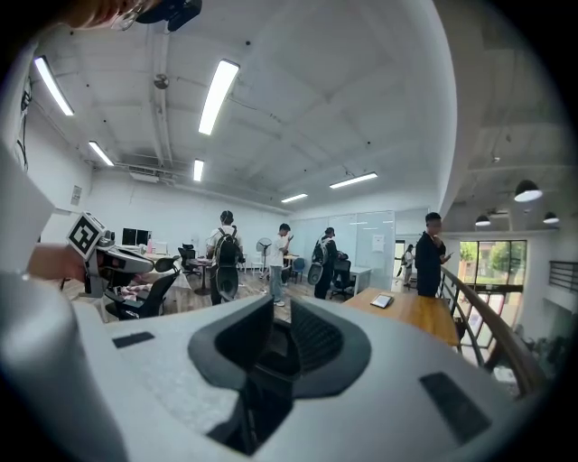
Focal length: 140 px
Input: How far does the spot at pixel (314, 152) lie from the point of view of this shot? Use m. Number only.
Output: 3.31
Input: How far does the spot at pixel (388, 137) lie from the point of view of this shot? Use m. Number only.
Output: 2.25
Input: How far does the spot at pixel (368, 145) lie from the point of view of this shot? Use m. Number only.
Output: 2.67
